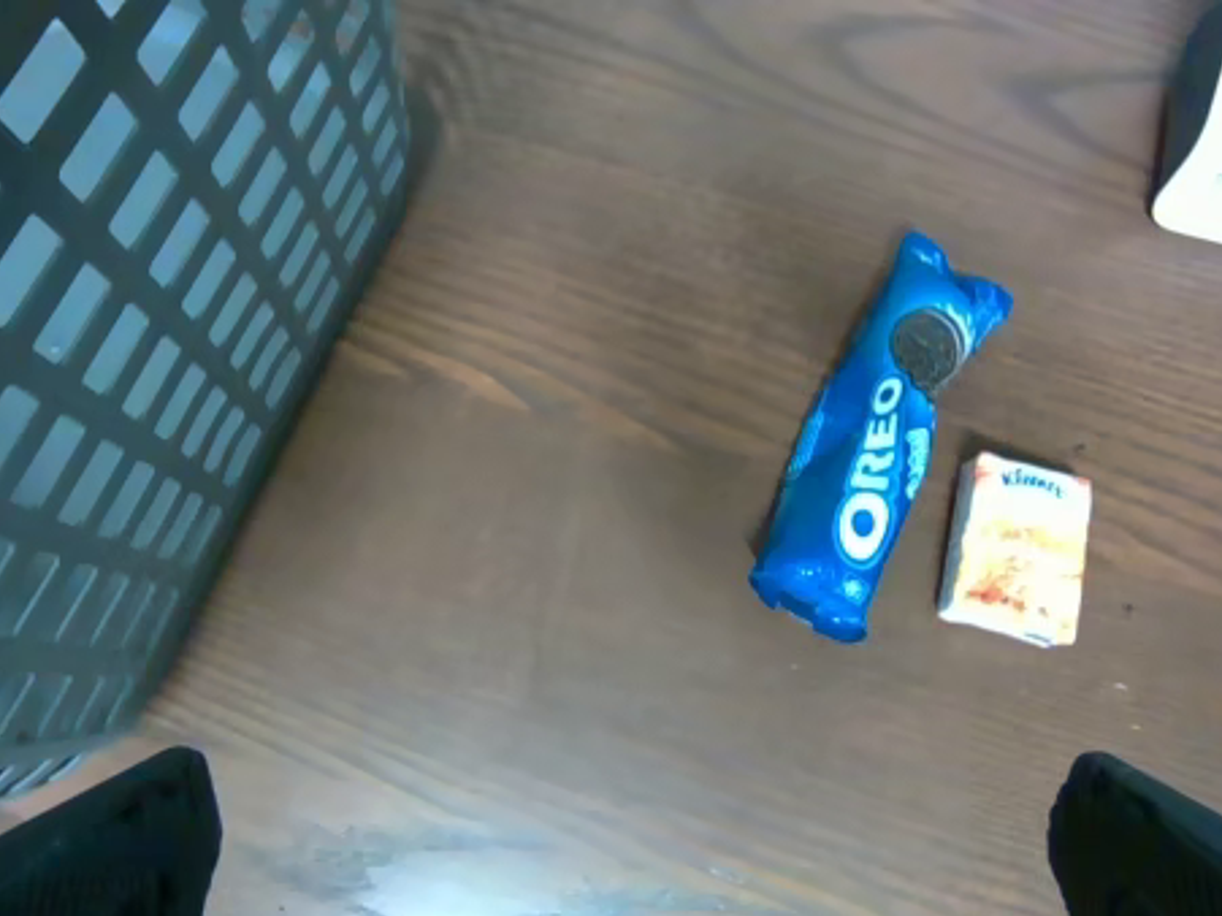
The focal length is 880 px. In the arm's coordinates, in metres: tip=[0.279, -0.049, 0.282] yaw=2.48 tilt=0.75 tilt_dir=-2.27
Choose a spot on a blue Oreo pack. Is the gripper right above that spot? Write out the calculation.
Blue Oreo pack: at (860, 459)
Going straight down, the gripper lands at: (602, 765)
Offset right in the picture ≈ 0.109 m
Offset up in the picture ≈ 0.130 m
Picture right, in the arm's axes = (cos(yaw), sin(yaw)) = (cos(2.48), sin(2.48)) = (-0.789, 0.614)
Picture up, in the arm's axes = (-sin(yaw), cos(yaw)) = (-0.614, -0.789)
Move = offset right * picture right + offset up * picture up = 0.109 * (-0.789, 0.614) + 0.130 * (-0.614, -0.789) = (-0.166, -0.036) m
New position = tip + move = (0.279, -0.049) + (-0.166, -0.036) = (0.113, -0.085) m
Length of the move = sqrt((-0.166)^2 + (-0.036)^2) = 0.170 m
Lined up (within 0.02 m)? 0.170 >= 0.02, so no
